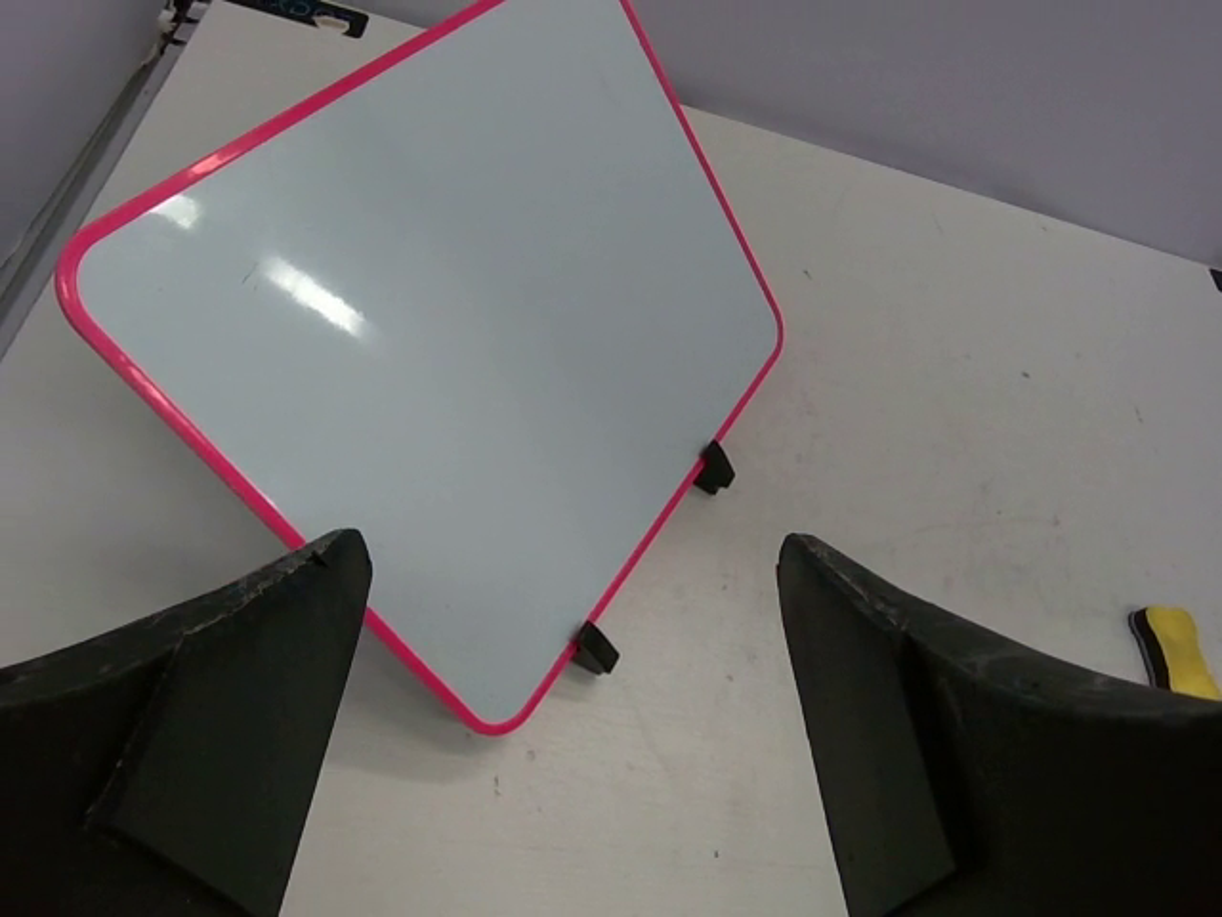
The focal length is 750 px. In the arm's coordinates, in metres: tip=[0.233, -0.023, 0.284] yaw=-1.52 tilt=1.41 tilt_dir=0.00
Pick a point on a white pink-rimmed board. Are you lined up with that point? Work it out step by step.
White pink-rimmed board: pixel (455, 314)
Spot straight below the gripper: (439, 757)
Gap right in the picture ≈ -0.024 m, after correcting for the viewing angle (in raw pixels, the point is right of the landing spot)
Gap up in the picture ≈ 0.180 m
Picture right, in the arm's axes = (cos(yaw), sin(yaw)) = (cos(-1.52), sin(-1.52)) = (0.051, -0.999)
Picture up, in the arm's axes = (-sin(yaw), cos(yaw)) = (0.999, 0.051)
Move = gap right × picture right + gap up × picture up = -0.024 × (0.051, -0.999) + 0.180 × (0.999, 0.051) = (0.179, 0.033) m
Target = tip + move = (0.233, -0.023) + (0.179, 0.033) = (0.412, 0.010) m
Length of the move = √(0.179² + 0.033²) = 0.182 m
Lined up (within 0.02 m)? 0.182 ≥ 0.02, so no
